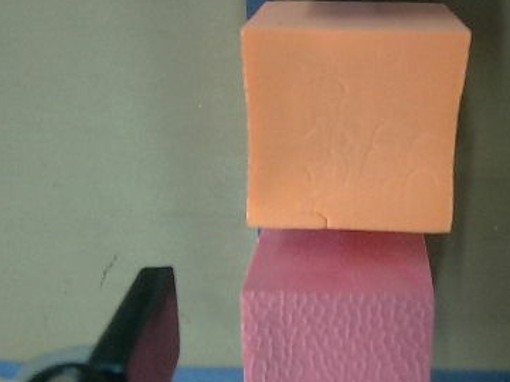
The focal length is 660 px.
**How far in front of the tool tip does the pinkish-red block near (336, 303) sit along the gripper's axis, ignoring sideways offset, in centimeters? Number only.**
3.8

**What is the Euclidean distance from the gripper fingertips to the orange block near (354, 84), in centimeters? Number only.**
5.2

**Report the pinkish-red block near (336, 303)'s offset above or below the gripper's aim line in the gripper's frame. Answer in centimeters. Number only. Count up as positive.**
-2.7

